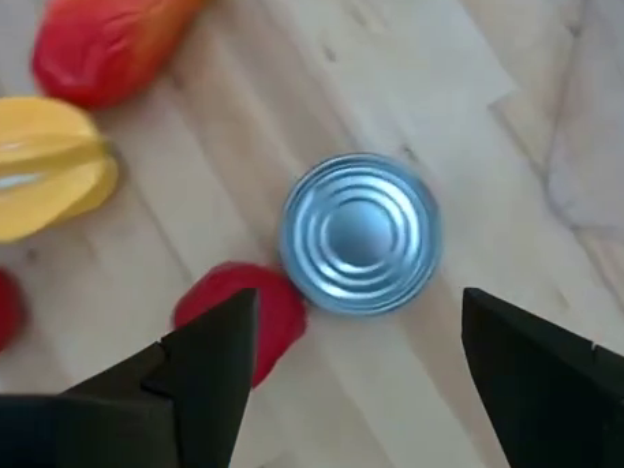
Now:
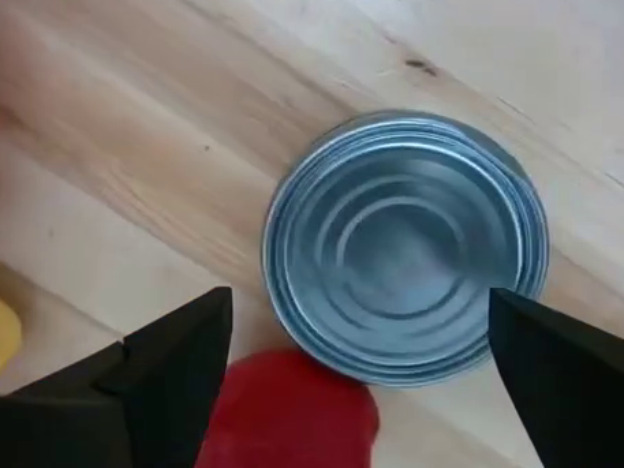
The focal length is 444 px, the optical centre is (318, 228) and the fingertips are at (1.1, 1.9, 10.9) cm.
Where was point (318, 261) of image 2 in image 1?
[311, 226]
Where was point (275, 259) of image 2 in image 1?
[287, 216]
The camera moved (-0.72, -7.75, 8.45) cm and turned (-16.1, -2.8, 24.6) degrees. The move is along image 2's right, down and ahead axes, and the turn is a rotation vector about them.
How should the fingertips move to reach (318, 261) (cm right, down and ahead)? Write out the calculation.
In image 1: (311, 226)
Lens distortion: small
With the camera's turn undone = (311, 226) rotated by (16.1, 2.8, -24.6) degrees = (305, 100)
Disparity in y = 100 - 261 = -161 px
Pixels from centre = 100 - 228 = -128 px
Depth = (focal length * move down - pixels from centre * move ahead) / disparity = (444 * (-7.75) - (-128) * 8.45) / (-161) = (-3441 - (-1081.6)) / (-161) = -2359.4 / (-161) = 14.7 cm
Right of the camera = (x - centre x) * depth / focal length = (318 - 318) * 14.7 / 444 = 0.0 cm
Down from the camera = (y - centre y) * depth / focal length = (261 - 228) * 14.7 / 444 = 1.1 cm
From the fingertips = (right, down, depth) - fingertips = (0.0, 1.1, 14.7) - (1.1, 1.9, 10.9) = (-1.1, -0.8, 3.8) cm
If I closed now, would that point be between the fingertips? no
